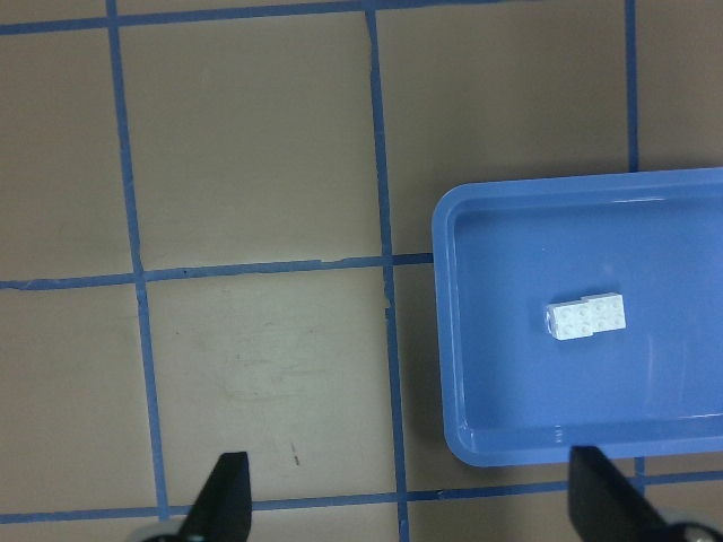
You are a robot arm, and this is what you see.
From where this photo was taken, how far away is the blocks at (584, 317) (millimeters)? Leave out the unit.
492
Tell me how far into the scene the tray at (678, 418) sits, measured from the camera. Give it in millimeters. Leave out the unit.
521
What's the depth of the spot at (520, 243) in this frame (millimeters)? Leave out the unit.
507
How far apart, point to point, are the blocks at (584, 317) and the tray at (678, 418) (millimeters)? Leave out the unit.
151
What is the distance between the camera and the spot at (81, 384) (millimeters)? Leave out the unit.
518
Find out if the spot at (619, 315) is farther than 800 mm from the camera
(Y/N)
N
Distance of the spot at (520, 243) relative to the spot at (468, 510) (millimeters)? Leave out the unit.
275
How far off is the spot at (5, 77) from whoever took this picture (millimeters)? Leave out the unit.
493
